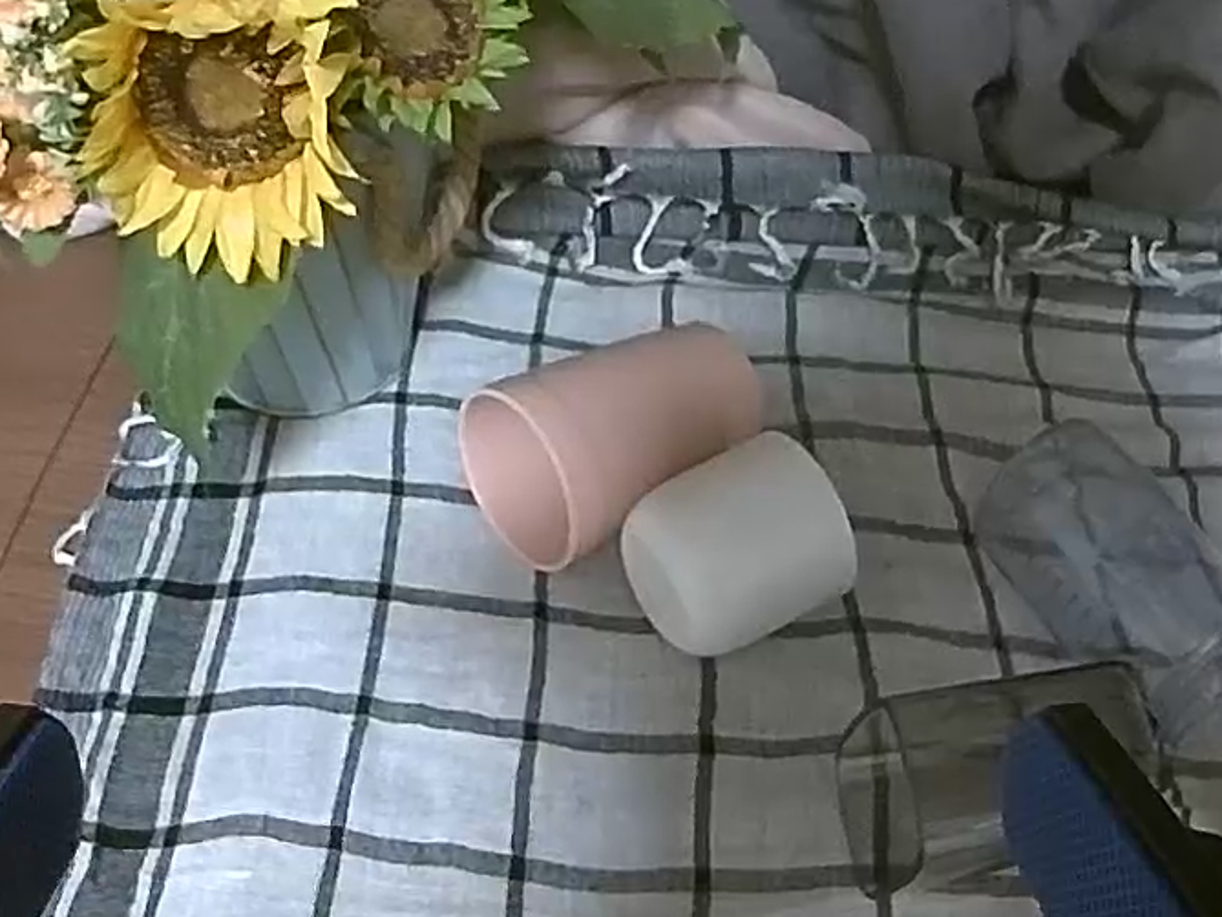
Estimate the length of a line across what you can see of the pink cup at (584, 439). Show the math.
Actual span ≈ 12.0 cm
Opposite edges: (479, 506), (735, 344)
Apparent span = √((735 - 479)² + (506 - 344)²) = 303 px
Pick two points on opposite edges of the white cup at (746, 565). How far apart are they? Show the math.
Actual span ≈ 6.3 cm
Opposite edges: (696, 468), (779, 627)
Apparent span = √((779 - 696)² + (627 - 468)²) = 179 px
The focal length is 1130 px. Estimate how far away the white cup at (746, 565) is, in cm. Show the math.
Depth = focal length × actual span / apparent span = 1130 × 6.3 / 179 = 39.8 cm
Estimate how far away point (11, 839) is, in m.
0.087
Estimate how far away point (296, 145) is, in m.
0.322
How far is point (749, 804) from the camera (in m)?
0.358
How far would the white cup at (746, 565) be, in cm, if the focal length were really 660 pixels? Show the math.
Depth = focal length × actual span / apparent span = 660 × 6.3 / 179 = 23.2 cm
